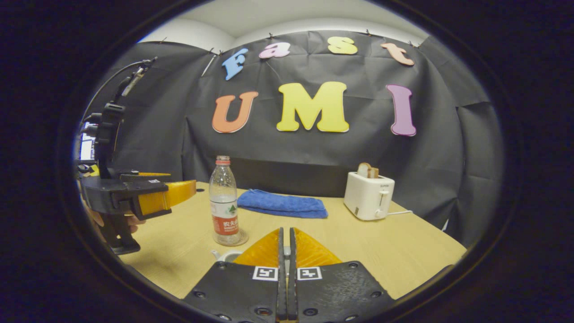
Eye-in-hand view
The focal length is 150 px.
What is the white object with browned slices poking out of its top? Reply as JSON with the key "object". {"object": "toaster"}
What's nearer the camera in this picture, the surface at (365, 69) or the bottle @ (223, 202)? The bottle @ (223, 202).
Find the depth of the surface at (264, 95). 718 mm.
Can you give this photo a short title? Robot gripper at a tabletop
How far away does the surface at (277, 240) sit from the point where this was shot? 113 mm.
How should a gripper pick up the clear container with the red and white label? Grip it gently around the middle and keep it upright so that the thin plastic isn't crushed.
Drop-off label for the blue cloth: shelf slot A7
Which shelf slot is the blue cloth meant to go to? Slot A7
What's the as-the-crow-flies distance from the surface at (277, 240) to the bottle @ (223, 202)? 186 mm.
